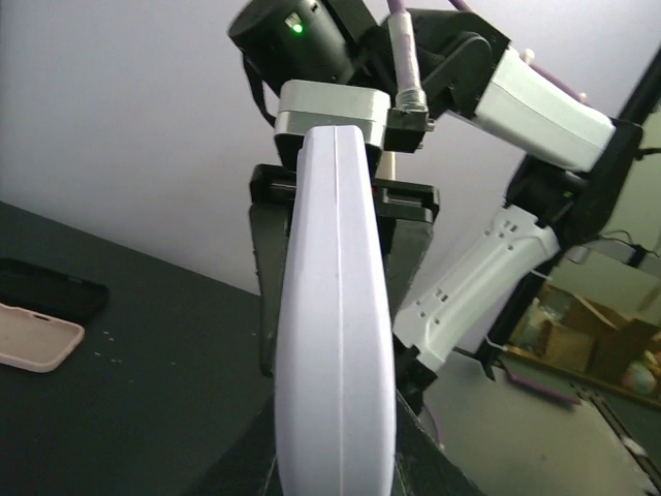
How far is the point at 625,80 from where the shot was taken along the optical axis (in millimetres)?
613

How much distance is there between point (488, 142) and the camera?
67.0cm

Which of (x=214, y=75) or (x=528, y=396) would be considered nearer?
(x=214, y=75)

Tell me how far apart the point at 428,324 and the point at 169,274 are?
17.79 inches

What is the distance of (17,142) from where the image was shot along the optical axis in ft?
2.390

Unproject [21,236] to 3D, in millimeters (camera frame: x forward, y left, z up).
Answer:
(626, 485, 23)

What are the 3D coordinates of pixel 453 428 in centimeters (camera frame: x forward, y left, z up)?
(58.6, -17.8, -25.8)

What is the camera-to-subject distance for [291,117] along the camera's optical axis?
149 millimetres

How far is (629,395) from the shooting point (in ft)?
9.128

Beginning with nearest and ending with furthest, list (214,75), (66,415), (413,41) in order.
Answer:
(413,41) → (66,415) → (214,75)

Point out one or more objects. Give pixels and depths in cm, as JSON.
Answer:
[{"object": "phone case", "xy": [37, 339], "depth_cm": 46.1}]

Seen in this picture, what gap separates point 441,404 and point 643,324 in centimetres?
272.5

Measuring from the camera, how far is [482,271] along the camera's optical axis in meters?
0.443

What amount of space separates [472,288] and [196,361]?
354 millimetres

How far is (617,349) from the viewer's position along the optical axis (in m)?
2.681

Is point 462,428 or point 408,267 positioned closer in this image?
point 408,267

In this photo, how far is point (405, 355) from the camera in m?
0.429

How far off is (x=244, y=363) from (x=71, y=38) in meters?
0.601
